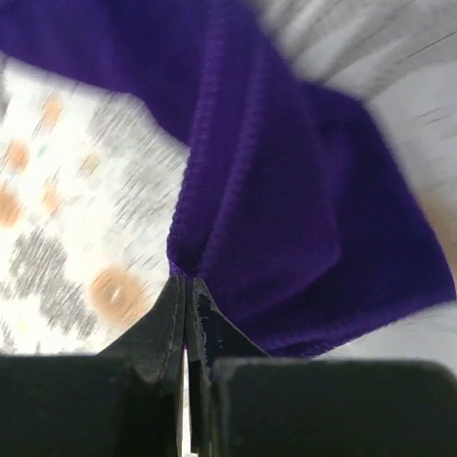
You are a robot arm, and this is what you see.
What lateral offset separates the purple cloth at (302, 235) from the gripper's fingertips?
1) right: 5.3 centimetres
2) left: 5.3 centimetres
1) right: 5.3 centimetres

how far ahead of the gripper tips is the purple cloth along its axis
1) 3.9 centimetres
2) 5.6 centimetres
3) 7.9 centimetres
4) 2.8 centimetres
1) 3.9 centimetres

